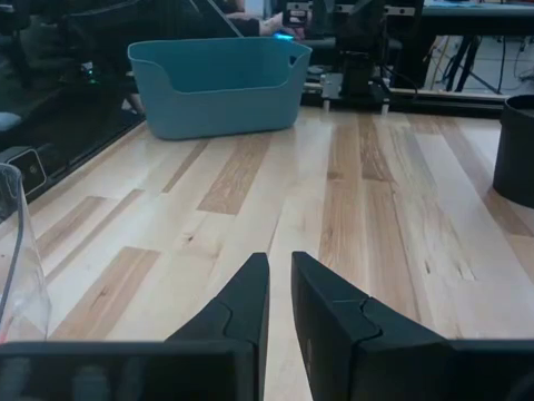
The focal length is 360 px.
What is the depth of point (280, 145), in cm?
54.2
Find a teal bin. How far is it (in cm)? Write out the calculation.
Pixel: (197, 107)
Opposite edges: (140, 91), (303, 84)
Apparent size = √((303 − 140)² + (91 − 84)²) = 163 px
Actual size ≈ 24.5 cm
Depth = focal length × actual size ÷ apparent size = 360 × 24.5 ÷ 163 = 54.1 cm
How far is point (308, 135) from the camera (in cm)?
57.7
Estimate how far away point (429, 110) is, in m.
0.669
